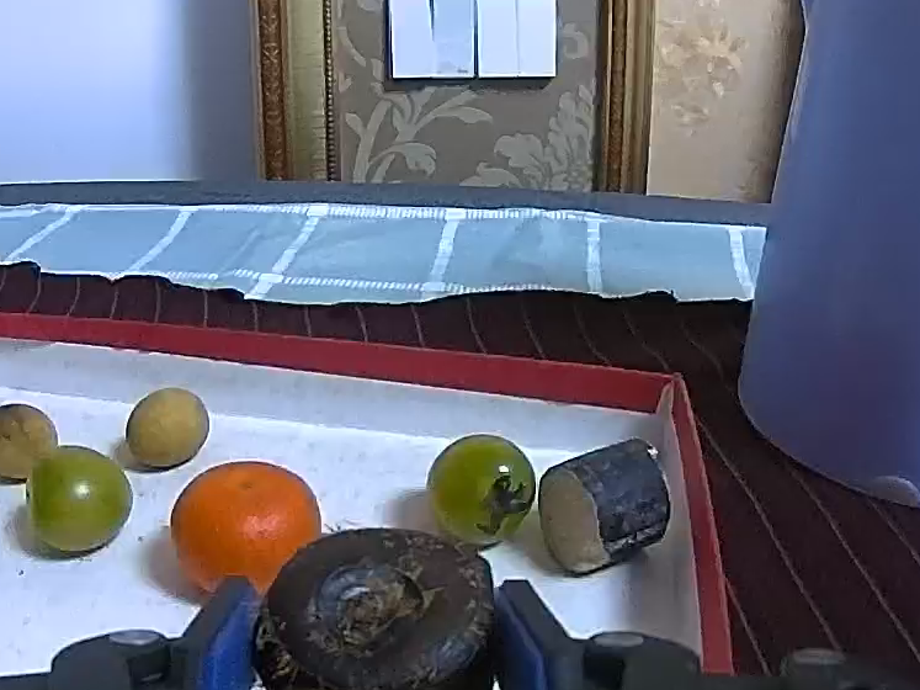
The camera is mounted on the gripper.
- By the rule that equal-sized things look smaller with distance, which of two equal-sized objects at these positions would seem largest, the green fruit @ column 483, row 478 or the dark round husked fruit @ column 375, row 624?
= the dark round husked fruit
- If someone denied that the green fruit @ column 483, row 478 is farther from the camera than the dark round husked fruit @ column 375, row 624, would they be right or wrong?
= wrong
